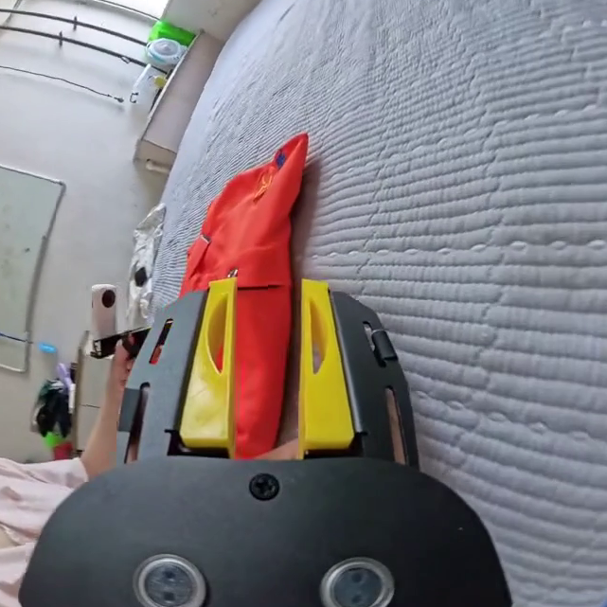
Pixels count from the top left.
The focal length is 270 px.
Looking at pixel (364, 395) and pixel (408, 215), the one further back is pixel (408, 215).
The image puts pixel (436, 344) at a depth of 5.4 in.
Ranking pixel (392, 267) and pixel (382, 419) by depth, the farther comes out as pixel (392, 267).
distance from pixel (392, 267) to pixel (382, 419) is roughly 4.5 in
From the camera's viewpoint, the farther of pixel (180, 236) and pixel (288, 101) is pixel (180, 236).
